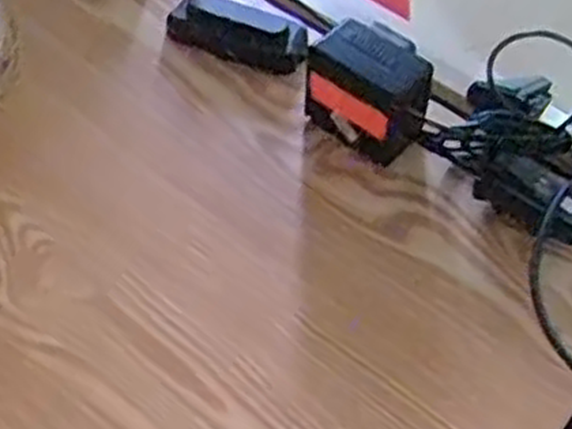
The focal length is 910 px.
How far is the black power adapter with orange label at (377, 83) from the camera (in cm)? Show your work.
Opposite edges: (308, 49), (424, 122)
True span ≈ 9.5 cm
Span in the image = √((424 − 308)² + (122 − 49)²) = 137 px
Depth = focal length × true span ÷ span in the image = 910 × 9.5 ÷ 137 = 63.1 cm
